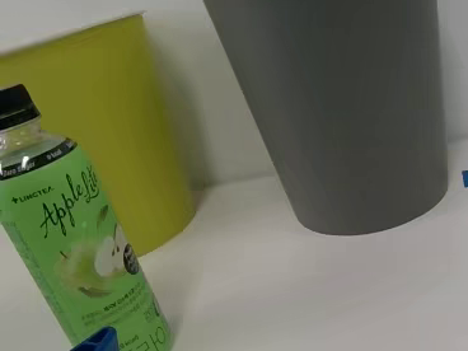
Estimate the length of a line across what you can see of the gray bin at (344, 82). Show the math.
True size: about 16.1 cm
Opposite edges: (257, 122), (438, 68)
Apparent size = sqrt((438 - 257)^2 + (122 - 68)^2) = 189 px
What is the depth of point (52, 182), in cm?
28.8
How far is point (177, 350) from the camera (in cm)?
36.5
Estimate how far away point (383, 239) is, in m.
0.429
